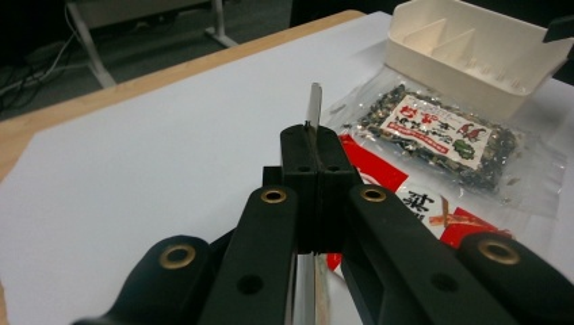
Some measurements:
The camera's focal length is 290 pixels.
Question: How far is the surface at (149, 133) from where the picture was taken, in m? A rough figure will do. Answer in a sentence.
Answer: Along the camera's viewing axis, the surface at (149, 133) is 0.36 meters out.

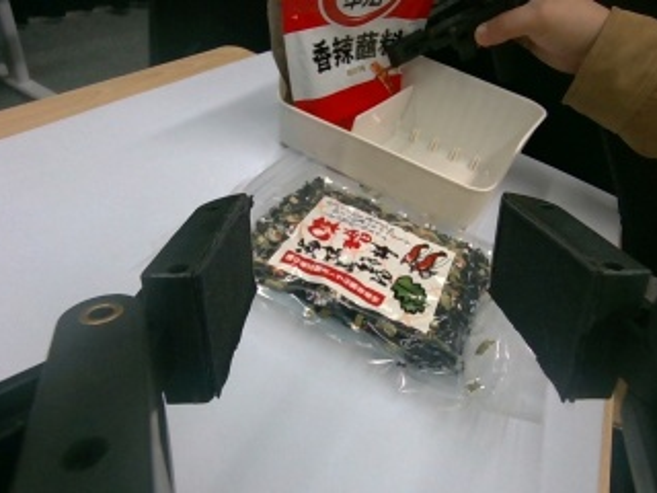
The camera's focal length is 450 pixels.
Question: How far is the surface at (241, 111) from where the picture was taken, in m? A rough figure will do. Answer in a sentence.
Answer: Along the camera's viewing axis, the surface at (241, 111) is 0.49 meters out.

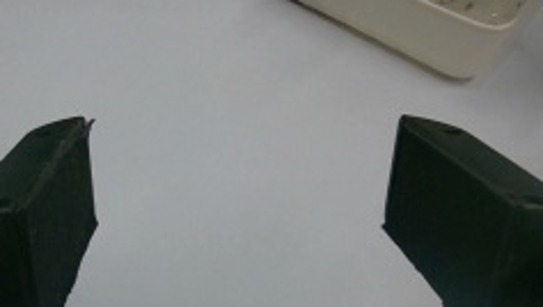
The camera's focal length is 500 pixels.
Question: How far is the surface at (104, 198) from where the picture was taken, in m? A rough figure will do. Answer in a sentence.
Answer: Along the camera's viewing axis, the surface at (104, 198) is 0.25 meters out.

